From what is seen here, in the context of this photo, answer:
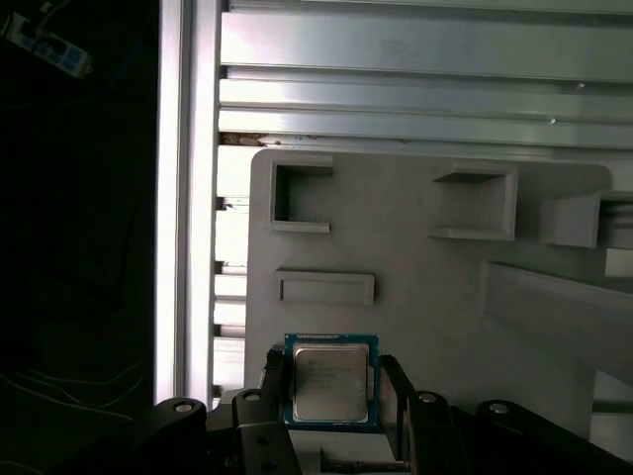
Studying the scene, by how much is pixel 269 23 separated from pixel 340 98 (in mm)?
62

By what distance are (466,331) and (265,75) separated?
0.654 ft

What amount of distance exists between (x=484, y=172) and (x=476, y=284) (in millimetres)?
73

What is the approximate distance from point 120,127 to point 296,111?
3.296 ft

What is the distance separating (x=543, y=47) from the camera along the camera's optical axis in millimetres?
235

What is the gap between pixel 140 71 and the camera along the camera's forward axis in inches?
41.60

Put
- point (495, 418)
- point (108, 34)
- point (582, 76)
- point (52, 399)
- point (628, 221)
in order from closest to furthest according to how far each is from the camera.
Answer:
point (495, 418) < point (628, 221) < point (582, 76) < point (108, 34) < point (52, 399)

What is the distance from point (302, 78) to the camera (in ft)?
0.786

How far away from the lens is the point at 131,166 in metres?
1.073

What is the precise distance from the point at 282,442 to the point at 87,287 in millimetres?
1198

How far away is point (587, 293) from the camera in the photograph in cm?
14.2

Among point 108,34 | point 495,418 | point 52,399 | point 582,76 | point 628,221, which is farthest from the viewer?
point 52,399

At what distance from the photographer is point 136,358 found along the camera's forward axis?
1.115m

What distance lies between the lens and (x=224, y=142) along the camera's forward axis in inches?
9.62

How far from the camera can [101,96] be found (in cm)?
105.7

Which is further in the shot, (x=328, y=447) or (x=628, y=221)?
(x=328, y=447)

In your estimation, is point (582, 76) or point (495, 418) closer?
point (495, 418)

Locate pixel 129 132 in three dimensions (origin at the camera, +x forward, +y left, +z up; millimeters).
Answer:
(1066, 508, 309)

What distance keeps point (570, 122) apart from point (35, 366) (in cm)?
137.9

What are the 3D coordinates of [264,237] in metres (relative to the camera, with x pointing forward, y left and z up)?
(0.236, 0.030, 0.004)

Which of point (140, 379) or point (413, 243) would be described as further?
point (140, 379)

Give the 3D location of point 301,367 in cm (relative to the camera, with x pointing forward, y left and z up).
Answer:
(15.5, 0.5, -4.9)

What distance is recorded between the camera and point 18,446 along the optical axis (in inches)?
45.13
